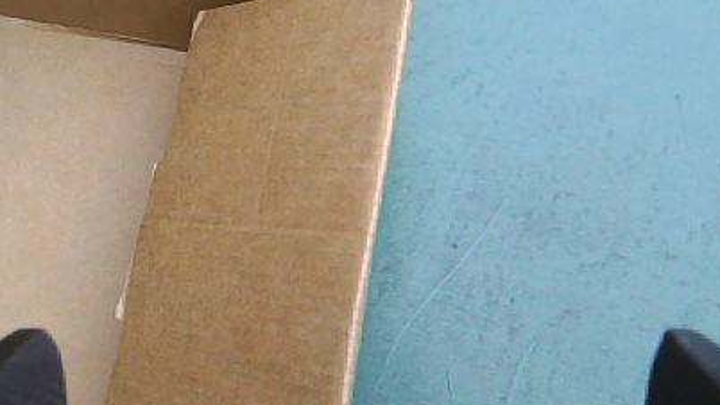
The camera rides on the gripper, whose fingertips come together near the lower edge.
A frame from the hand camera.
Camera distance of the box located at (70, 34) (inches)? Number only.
15.3

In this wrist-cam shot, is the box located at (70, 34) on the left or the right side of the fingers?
left

